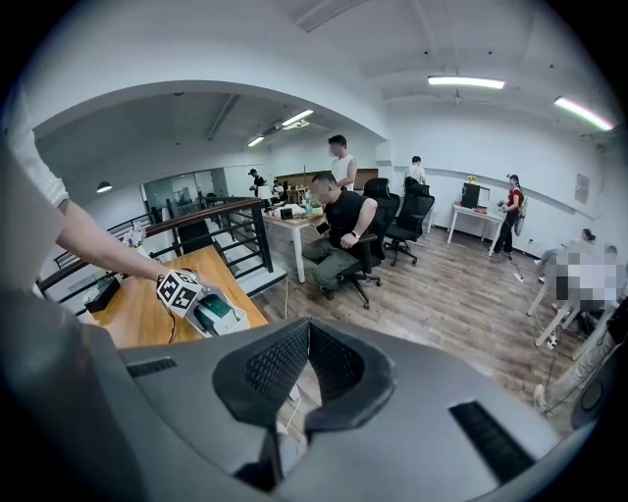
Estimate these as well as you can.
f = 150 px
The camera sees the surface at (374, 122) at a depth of 2.390 meters.
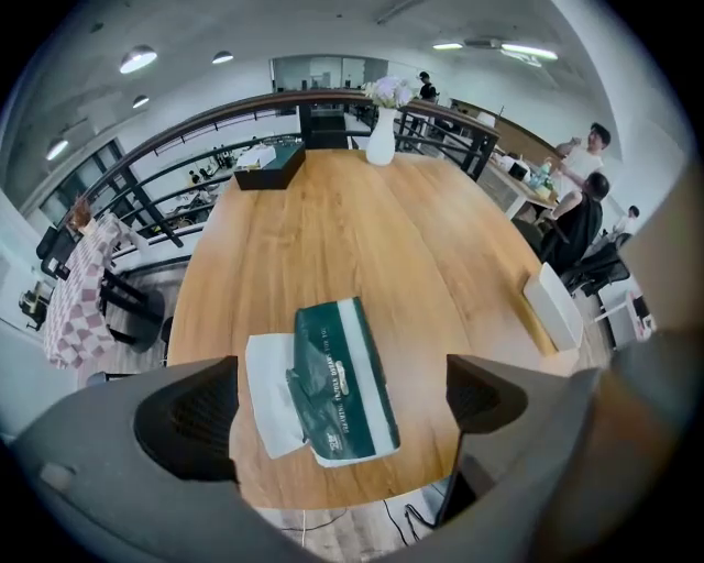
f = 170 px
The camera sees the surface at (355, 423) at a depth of 0.121 meters.
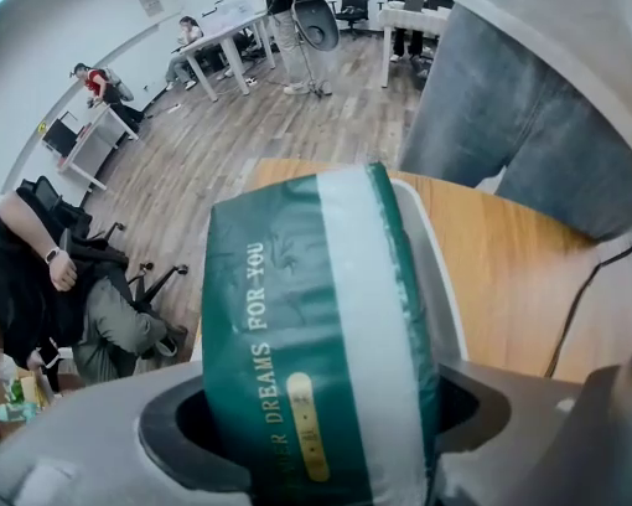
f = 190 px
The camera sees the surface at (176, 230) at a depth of 1.240 meters.
